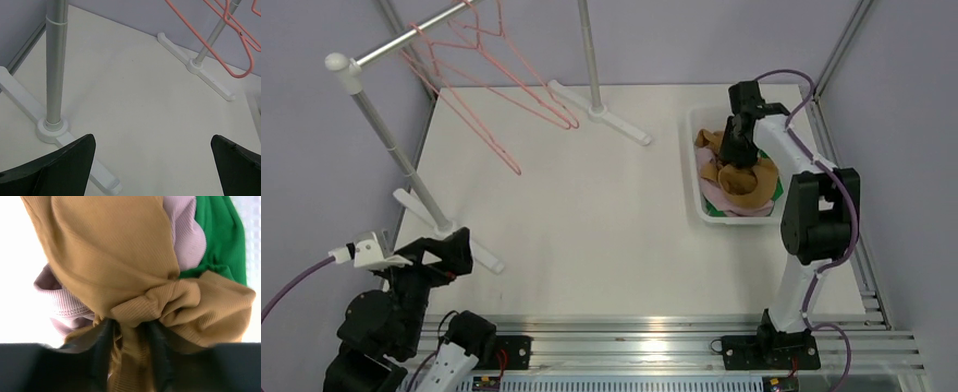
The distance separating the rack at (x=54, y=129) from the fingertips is 0.313 metres.
